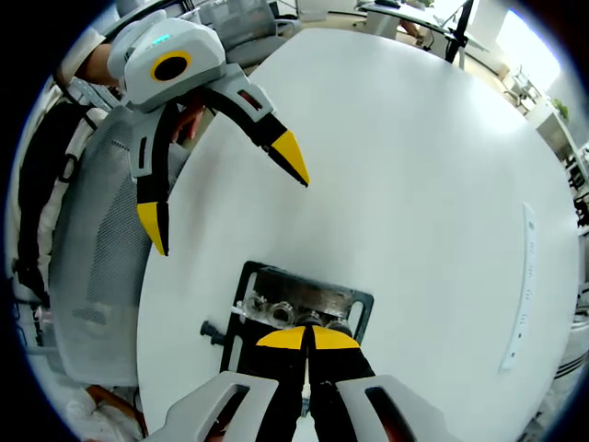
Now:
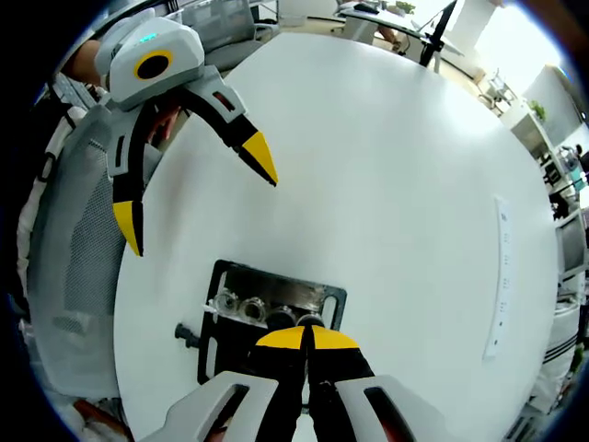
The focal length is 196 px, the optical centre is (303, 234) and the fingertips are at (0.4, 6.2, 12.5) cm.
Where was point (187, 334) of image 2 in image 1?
[212, 332]
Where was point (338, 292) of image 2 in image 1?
[365, 297]
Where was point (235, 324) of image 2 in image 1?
[262, 326]
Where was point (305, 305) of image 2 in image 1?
[333, 311]
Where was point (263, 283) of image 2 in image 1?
[293, 288]
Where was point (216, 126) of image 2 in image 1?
[244, 125]
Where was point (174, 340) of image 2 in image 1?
[199, 337]
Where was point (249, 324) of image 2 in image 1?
[277, 327]
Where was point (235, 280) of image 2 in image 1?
[264, 283]
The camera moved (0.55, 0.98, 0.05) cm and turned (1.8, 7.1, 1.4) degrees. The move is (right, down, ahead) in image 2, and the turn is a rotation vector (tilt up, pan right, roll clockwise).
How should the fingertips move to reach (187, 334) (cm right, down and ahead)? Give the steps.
Same point in image 1: (212, 332)
Lens distortion: too large to triangulate
Estimated depth ≈ 16.5 cm
Right of the camera ≈ -12.6 cm
Down from the camera ≈ 10.9 cm
From the fingertips = (right, down, depth) − fingertips = (-12.6, 10.9, 16.5) − (0.4, 6.2, 12.5) = (-13.0, 4.7, 4.0) cm
Between the fingers? no
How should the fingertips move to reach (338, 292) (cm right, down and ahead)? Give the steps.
Same point in image 1: (365, 297)
Lens distortion: small
With the camera's turn undone = (365, 297) rotated by (-1.8, -7.1, -1.4) degrees = (341, 301)
Parallax in y = 301 − 292 = 9 px, too small to triangulate
Estimated depth ≈ 18.9 cm
Right of the camera ≈ 3.5 cm
Down from the camera ≈ 5.8 cm
From the fingertips = (right, down, depth) − fingertips = (3.5, 5.8, 18.9) − (0.4, 6.2, 12.5) = (3.1, -0.4, 6.4) cm
Between the fingers? no
